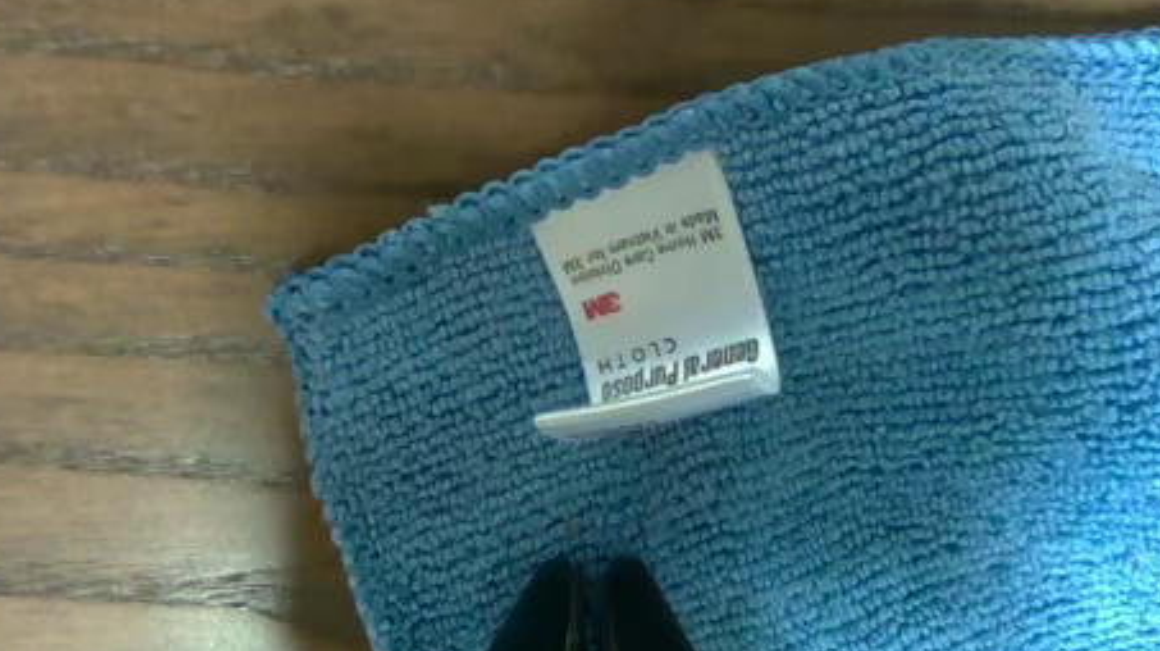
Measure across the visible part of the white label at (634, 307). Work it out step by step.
Real size ~ 2.6 cm
Edge pixels: (603, 191), (665, 421)
Size in pixels = sqrt((665 - 603)**2 + (421 - 191)**2) = 238 px
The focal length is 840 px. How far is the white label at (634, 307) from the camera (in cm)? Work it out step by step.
Depth = focal length * real size / size in pixels = 840 * 2.6 / 238 = 9.2 cm
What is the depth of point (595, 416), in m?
0.092
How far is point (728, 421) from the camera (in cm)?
9.3
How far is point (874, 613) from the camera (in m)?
0.095
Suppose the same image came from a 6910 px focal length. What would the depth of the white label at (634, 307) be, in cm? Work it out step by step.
Depth = focal length * real size / size in pixels = 6910 * 2.6 / 238 = 75.5 cm
